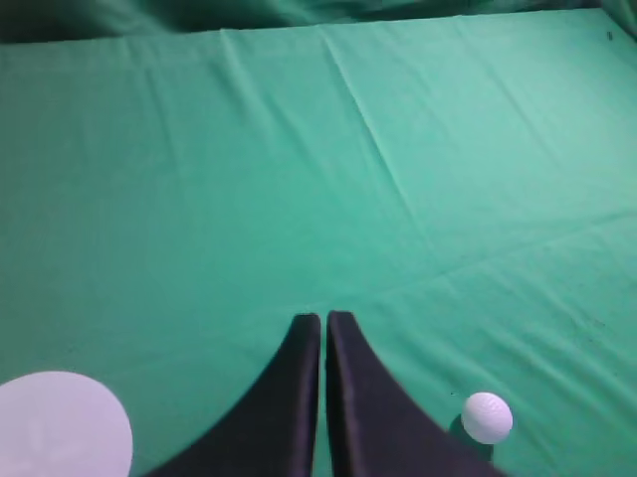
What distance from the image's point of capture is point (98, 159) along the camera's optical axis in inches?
18.70

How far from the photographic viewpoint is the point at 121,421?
36.2 cm

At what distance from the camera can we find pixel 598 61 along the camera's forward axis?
747mm

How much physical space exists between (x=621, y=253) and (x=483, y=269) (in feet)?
0.593

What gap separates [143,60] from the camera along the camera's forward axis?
1.802ft

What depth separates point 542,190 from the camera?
58.5 centimetres

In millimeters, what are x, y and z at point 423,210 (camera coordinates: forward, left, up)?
(531, -114, 13)

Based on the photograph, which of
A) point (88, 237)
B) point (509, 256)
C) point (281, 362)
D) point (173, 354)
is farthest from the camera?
point (509, 256)

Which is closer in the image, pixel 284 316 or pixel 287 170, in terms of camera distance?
pixel 284 316

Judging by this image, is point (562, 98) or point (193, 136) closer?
point (193, 136)

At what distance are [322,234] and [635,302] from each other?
1.133ft

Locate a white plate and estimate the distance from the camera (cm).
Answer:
[63, 426], 35.2 cm

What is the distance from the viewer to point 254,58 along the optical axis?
1.934 feet

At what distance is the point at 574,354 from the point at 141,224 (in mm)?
432

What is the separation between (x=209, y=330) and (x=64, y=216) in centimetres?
16.7

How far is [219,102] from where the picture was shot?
0.543 m

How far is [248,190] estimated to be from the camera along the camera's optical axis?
49.5cm

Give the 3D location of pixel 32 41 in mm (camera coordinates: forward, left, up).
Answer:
(539, 312, 197)
